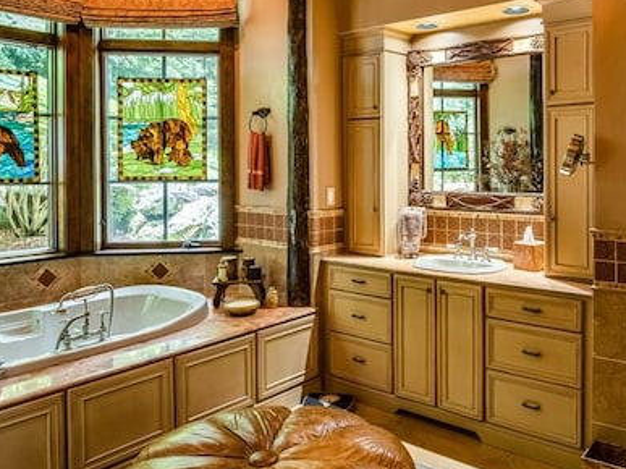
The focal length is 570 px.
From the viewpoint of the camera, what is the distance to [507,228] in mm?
3477

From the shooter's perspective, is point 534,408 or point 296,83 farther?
point 296,83

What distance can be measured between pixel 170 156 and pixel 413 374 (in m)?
2.25

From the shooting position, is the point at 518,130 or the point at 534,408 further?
the point at 518,130

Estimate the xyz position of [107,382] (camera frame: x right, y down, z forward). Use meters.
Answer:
(-0.91, 0.66, 2.75)

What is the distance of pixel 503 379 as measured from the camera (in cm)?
298

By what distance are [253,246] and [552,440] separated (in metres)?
2.27

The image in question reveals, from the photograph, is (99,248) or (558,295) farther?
(99,248)

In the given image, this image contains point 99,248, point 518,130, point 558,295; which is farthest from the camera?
point 99,248

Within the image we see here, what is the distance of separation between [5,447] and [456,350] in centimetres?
213

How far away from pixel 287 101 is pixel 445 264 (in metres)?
1.48

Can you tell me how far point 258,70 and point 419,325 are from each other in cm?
205

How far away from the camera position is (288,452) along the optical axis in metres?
2.02

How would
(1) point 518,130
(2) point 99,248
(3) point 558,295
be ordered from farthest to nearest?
(2) point 99,248
(1) point 518,130
(3) point 558,295

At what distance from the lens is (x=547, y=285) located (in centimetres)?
282

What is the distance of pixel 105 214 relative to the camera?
163 inches

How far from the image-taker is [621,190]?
2.36 m

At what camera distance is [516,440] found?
296 cm

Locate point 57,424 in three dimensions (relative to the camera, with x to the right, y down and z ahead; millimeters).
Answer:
(-1063, 794, 2622)

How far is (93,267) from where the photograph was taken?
408 cm

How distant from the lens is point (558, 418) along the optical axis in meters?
2.77

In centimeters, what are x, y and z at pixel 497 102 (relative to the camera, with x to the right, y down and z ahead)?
(118, -84, 348)

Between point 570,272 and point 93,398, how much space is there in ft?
7.94
